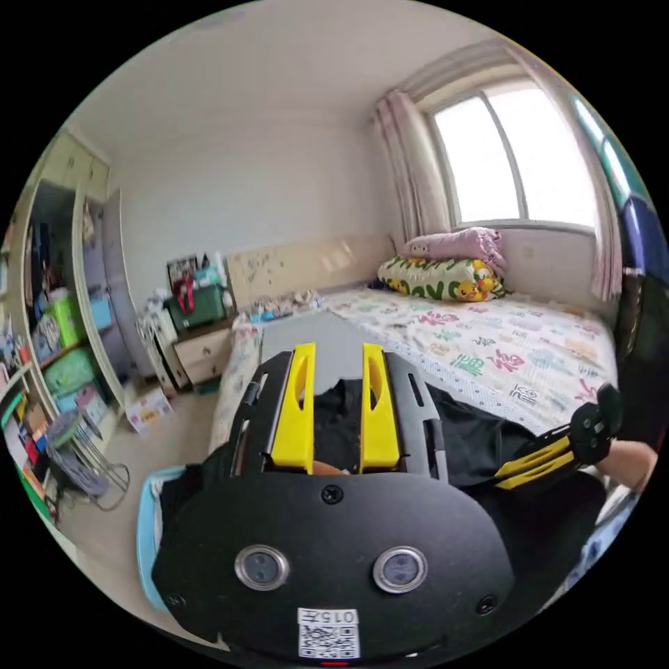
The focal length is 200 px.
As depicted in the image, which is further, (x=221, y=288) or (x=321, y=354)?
(x=221, y=288)

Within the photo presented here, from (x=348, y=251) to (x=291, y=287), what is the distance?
95.8cm

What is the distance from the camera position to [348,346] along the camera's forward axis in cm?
88.1

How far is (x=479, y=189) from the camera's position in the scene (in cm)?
144.7

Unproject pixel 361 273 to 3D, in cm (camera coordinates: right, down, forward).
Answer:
(35.9, -95.7, 267.7)

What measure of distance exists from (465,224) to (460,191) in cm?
44.8

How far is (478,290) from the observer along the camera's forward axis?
1.269 m

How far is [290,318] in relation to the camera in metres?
1.570

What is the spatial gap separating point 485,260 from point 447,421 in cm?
157.1

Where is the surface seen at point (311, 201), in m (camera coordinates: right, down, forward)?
(-0.325, -1.861, 2.208)

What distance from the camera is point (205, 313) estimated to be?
1.776m

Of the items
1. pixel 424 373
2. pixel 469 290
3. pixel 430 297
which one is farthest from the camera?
pixel 430 297

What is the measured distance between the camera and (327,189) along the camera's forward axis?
87.68 inches

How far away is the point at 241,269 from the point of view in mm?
2086

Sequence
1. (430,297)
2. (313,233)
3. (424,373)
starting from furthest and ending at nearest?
(313,233) > (430,297) > (424,373)

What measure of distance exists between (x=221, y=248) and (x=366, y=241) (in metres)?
1.971

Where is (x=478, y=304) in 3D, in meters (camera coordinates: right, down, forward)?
(1.068, -0.268, 1.224)

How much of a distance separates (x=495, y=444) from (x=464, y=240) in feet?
5.363

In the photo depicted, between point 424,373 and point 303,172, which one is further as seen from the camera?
point 303,172

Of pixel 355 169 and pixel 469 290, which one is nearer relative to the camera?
pixel 469 290

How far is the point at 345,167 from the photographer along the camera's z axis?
2198 millimetres

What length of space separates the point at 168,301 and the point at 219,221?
1.146m

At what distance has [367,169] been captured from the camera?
2308 millimetres
